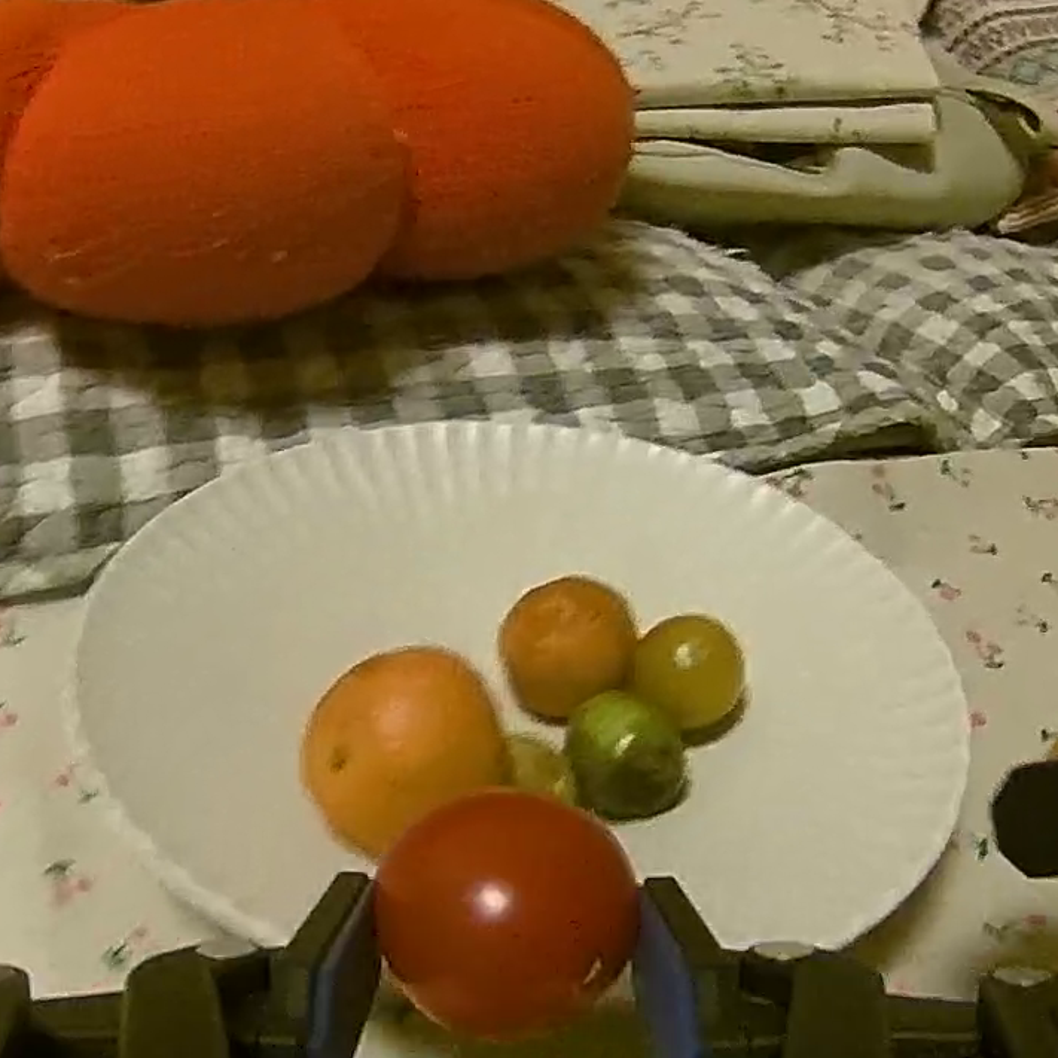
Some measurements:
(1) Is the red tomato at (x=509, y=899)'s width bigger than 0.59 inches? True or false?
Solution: True
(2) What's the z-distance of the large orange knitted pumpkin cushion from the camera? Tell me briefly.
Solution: It's 11.5 inches away.
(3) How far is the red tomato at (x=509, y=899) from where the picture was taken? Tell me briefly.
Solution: Roughly 5.4 inches from the viewpoint.
